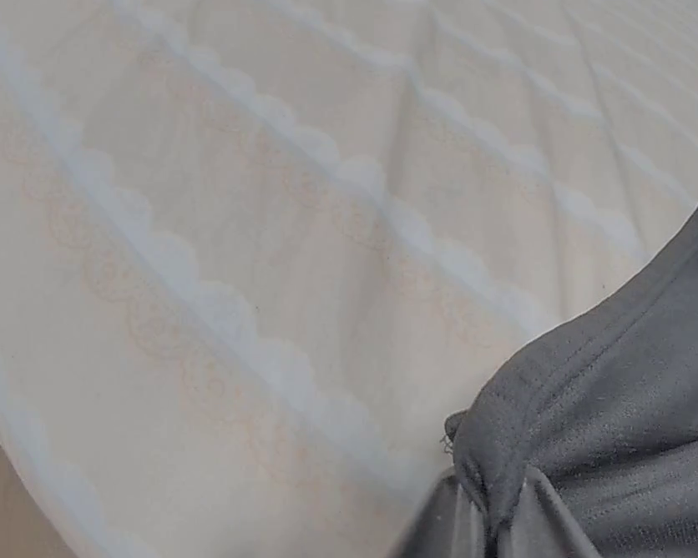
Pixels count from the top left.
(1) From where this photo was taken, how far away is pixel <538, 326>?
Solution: ~156 millimetres
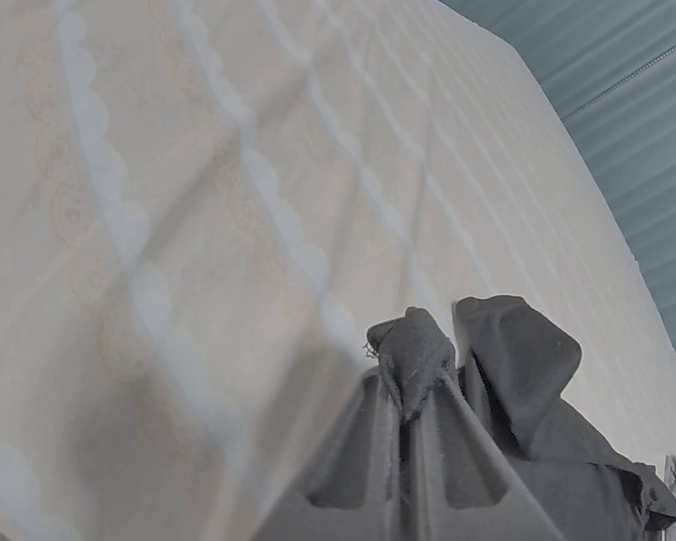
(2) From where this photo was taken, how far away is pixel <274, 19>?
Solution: ~227 millimetres
